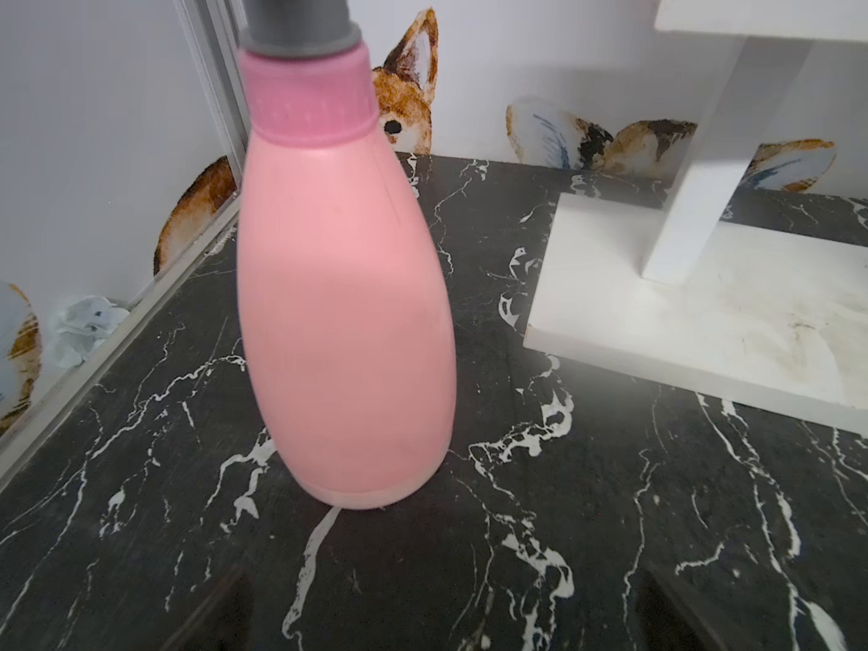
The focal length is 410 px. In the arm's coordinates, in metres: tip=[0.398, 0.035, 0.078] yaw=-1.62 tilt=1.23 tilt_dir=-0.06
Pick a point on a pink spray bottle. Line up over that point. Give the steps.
Pink spray bottle: at (339, 276)
Spot straight below the gripper: (442, 650)
Error right in the picture ~ -0.027 m
Error up in the picture ~ 0.054 m
Picture right, in the arm's axes = (cos(yaw), sin(yaw)) = (cos(-1.62), sin(-1.62)) = (-0.049, -0.999)
Picture up, in the arm's axes = (-sin(yaw), cos(yaw)) = (0.999, -0.049)
Move = error right * picture right + error up * picture up = -0.027 * (-0.049, -0.999) + 0.054 * (0.999, -0.049) = (0.055, 0.024) m
New position = tip + move = (0.398, 0.035) + (0.055, 0.024) = (0.453, 0.059) m
Length of the move = sqrt(0.055**2 + 0.024**2) = 0.060 m
Already lined up (within 0.02 m)? 0.060 >= 0.02, so no
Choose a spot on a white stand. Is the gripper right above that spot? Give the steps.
White stand: at (774, 321)
Spot straight below the gripper: (442, 650)
Error right in the picture ~ 0.186 m
Error up in the picture ~ 0.142 m
Picture right, in the arm's axes = (cos(yaw), sin(yaw)) = (cos(-1.62), sin(-1.62)) = (-0.049, -0.999)
Picture up, in the arm's axes = (-sin(yaw), cos(yaw)) = (0.999, -0.049)
Move = error right * picture right + error up * picture up = 0.186 * (-0.049, -0.999) + 0.142 * (0.999, -0.049) = (0.133, -0.193) m
New position = tip + move = (0.398, 0.035) + (0.133, -0.193) = (0.531, -0.158) m
Length of the move = sqrt(0.133**2 + (-0.193)**2) = 0.234 m
Lined up (within 0.02 m)? 0.234 >= 0.02, so no
